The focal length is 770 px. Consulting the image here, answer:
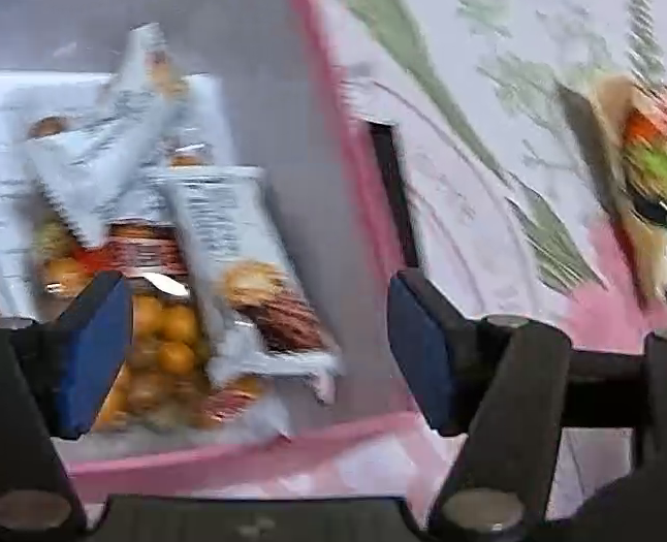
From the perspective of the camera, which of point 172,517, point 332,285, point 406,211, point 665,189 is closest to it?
point 172,517

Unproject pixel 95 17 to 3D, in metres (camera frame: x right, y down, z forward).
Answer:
(-0.104, -0.110, 0.314)

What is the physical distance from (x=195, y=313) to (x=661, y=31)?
0.452 metres

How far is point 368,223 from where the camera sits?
25.8cm

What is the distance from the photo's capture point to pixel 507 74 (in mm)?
464

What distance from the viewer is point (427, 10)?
46.1 cm

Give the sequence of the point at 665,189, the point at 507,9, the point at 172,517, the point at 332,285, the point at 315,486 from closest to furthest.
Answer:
the point at 172,517
the point at 332,285
the point at 315,486
the point at 665,189
the point at 507,9

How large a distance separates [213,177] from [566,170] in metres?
0.232

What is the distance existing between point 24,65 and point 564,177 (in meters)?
0.308

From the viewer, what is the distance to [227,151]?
36.4 centimetres

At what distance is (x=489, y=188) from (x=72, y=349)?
1.105 feet

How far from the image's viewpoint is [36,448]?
0.243 ft

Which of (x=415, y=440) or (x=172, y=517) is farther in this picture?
(x=415, y=440)

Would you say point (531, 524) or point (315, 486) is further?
point (315, 486)

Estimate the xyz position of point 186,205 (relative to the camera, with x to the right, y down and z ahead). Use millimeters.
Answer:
(-59, -26, 308)

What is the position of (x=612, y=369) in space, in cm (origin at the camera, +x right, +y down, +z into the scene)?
(3.9, 1.5, 10.3)

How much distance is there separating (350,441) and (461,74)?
0.283 meters

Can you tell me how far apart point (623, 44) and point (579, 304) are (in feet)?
0.767

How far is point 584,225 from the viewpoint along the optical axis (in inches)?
17.18

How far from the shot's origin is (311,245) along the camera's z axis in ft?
0.978

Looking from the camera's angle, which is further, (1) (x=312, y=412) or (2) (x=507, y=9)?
(2) (x=507, y=9)

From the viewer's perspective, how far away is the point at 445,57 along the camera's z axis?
44.9cm

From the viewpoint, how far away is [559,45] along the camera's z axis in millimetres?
497
